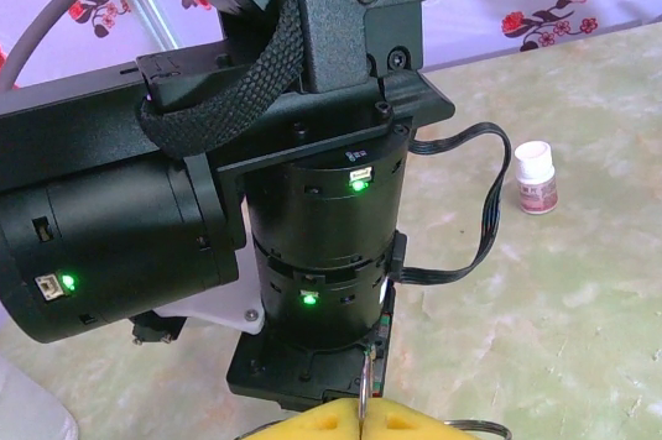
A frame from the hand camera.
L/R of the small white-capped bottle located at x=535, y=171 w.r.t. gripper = right
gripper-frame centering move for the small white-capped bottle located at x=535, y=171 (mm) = 126 right and 56 down
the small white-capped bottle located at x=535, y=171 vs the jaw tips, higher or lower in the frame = higher
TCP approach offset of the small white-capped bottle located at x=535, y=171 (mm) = 270
